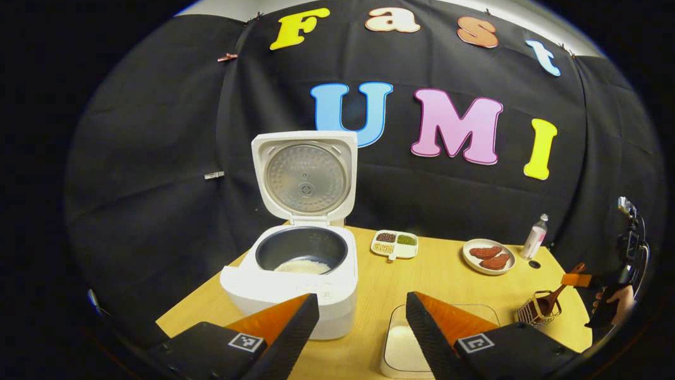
Query: I want to know how far pixel (x=223, y=142) is from the camera. [cm]
Result: Approximately 88.0 cm
Query: What's the distance from my viewpoint to pixel (x=319, y=68)? [cm]
Result: Approximately 72.2 cm
Query: Quick one: depth of pixel (x=202, y=278)? [cm]
Result: Approximately 77.3 cm
Query: depth of pixel (x=391, y=253)
[cm]
Result: Approximately 59.4 cm
